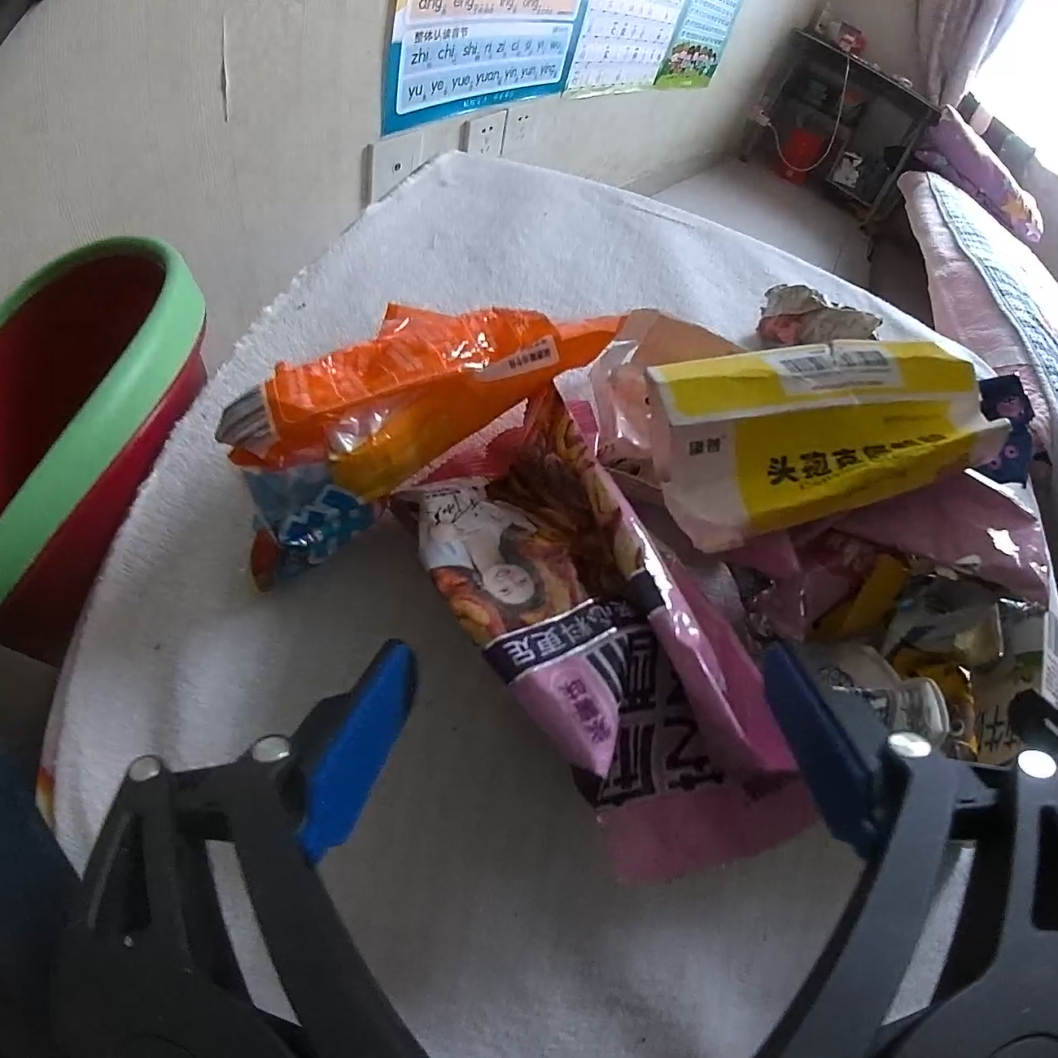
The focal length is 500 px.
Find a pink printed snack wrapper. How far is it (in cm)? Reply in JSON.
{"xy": [543, 560], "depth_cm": 12.4}
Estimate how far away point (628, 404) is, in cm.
17.9
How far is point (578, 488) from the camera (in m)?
0.134
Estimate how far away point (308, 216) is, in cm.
41.9
